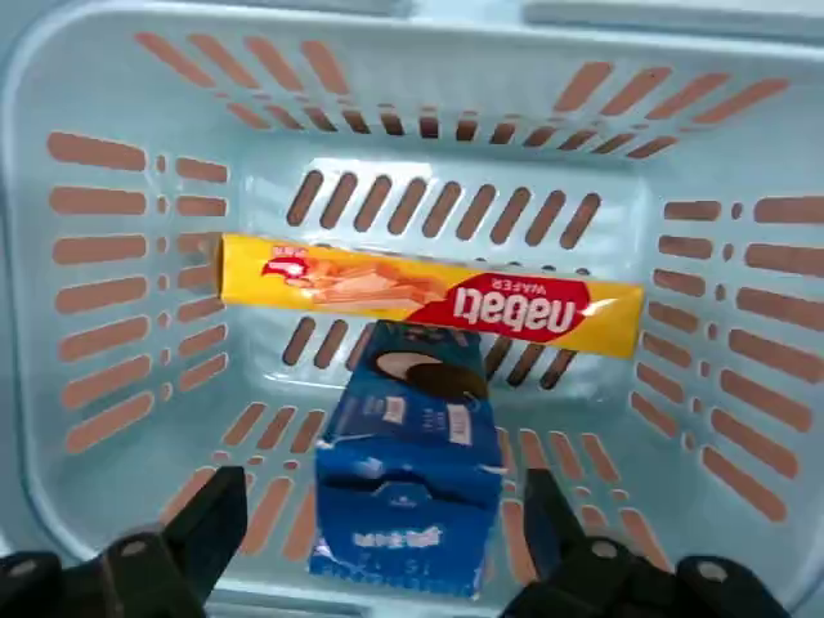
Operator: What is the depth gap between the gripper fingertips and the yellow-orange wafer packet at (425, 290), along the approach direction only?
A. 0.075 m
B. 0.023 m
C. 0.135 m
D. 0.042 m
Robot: A
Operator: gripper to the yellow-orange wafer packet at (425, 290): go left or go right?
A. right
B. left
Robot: A
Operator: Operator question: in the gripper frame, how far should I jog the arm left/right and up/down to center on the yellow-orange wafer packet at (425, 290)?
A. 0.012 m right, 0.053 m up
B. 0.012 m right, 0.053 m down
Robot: A
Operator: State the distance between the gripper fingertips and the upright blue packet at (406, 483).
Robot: 0.008 m
